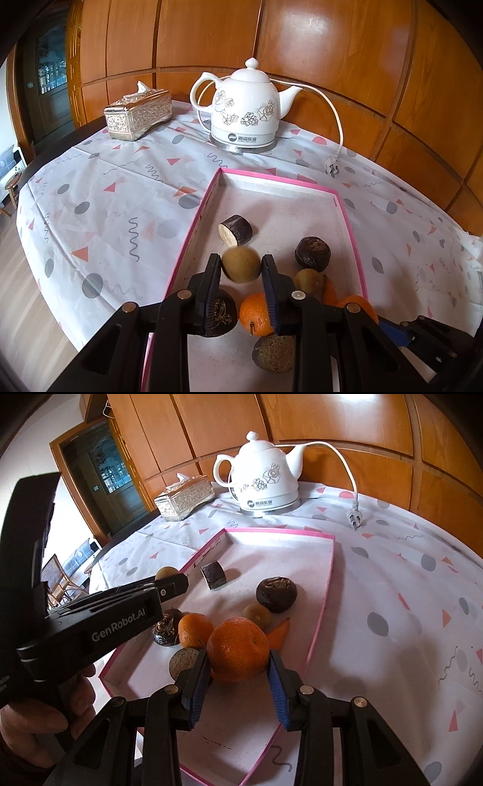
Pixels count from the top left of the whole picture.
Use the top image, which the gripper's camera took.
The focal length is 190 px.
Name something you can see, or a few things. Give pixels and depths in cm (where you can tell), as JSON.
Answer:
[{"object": "dark round fruit", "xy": [312, 252], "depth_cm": 18.1}, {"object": "silver tissue box", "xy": [139, 116], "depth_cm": 35.4}, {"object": "green-brown round fruit", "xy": [241, 264], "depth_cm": 10.6}, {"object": "white floral kettle", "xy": [244, 111], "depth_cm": 30.4}, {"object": "pink-rimmed white tray", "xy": [196, 211]}]

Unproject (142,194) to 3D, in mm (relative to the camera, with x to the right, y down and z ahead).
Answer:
(-145, -24, 250)

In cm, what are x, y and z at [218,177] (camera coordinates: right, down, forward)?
(-3.0, -4.7, 26.2)

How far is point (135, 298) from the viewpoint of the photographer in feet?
0.477

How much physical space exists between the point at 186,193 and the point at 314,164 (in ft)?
0.891

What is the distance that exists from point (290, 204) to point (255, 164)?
11.0cm

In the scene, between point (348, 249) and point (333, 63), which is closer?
point (348, 249)

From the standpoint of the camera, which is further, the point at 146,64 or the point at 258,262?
the point at 146,64

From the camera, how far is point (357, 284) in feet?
0.532

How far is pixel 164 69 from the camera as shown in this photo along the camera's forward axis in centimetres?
45.8

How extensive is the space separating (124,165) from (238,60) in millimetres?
394

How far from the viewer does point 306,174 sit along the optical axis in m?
0.307

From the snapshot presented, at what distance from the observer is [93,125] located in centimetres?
46.1

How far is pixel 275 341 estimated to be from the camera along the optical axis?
0.112m

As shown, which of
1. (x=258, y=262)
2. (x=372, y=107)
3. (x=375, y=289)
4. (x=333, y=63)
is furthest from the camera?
(x=372, y=107)

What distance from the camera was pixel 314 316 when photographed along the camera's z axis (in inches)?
2.43

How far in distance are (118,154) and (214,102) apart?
235mm

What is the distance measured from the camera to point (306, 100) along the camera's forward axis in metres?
0.388
